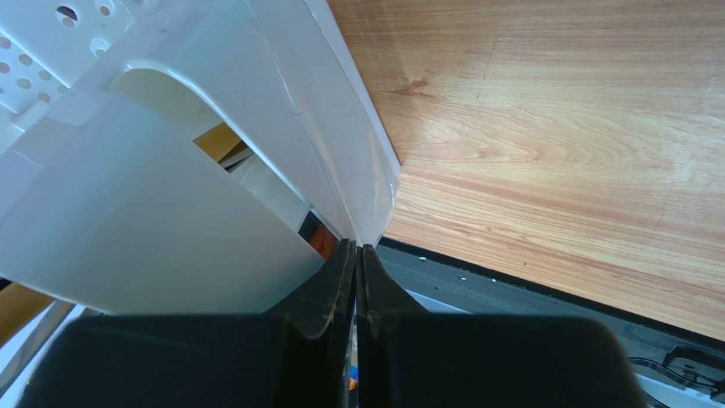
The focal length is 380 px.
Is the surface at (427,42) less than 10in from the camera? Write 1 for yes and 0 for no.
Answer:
1
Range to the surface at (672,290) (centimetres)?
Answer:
Close to 23.3cm.
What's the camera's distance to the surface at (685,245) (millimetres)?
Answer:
Around 194mm.
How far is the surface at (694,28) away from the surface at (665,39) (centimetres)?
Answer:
I get 0.7cm.
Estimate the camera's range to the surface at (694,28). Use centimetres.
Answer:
About 11.3cm.
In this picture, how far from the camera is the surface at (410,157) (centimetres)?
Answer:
I'd estimate 24.4cm.
